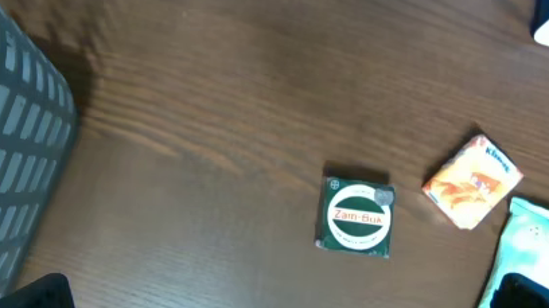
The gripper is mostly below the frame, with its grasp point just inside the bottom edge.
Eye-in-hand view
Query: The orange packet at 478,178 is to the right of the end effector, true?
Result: yes
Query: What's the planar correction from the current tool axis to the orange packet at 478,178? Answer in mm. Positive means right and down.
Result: [+181, +128]
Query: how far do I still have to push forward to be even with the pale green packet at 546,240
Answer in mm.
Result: 242
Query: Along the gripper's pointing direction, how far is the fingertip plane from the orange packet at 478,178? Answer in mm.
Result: 269
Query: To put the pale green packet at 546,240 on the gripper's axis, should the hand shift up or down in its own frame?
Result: down
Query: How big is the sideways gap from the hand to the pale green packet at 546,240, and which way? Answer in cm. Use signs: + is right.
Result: +24.2
